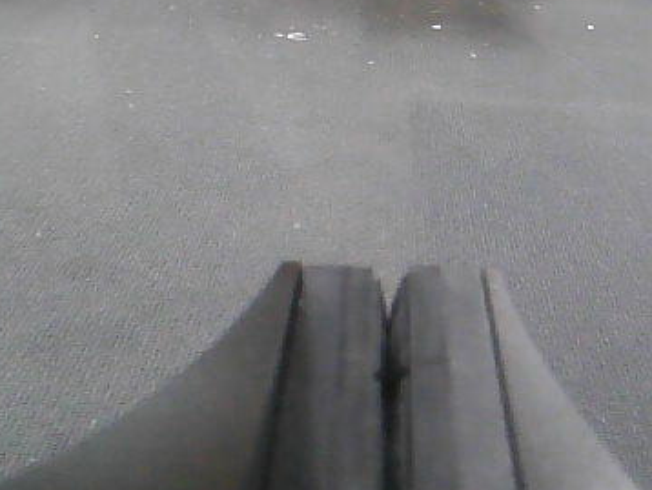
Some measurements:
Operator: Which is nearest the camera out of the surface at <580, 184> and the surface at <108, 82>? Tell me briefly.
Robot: The surface at <580, 184>.
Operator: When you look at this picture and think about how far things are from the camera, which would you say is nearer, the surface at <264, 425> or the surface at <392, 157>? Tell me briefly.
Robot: The surface at <264, 425>, it seems.
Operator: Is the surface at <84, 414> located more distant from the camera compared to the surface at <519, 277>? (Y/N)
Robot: N
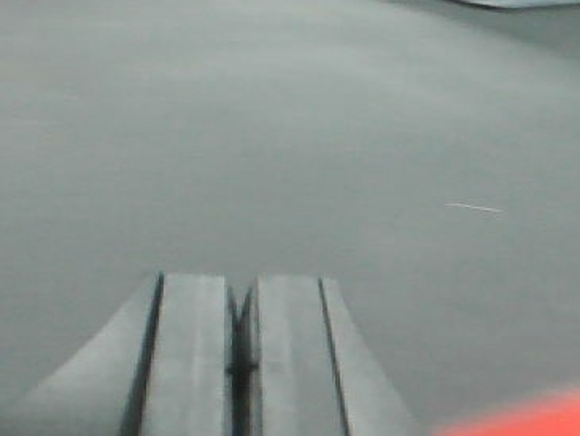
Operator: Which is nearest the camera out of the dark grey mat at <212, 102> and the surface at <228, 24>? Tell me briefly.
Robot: The dark grey mat at <212, 102>.
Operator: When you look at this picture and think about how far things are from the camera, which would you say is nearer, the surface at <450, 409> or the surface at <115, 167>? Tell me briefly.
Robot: The surface at <450, 409>, it seems.
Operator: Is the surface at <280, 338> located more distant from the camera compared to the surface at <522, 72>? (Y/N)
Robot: N
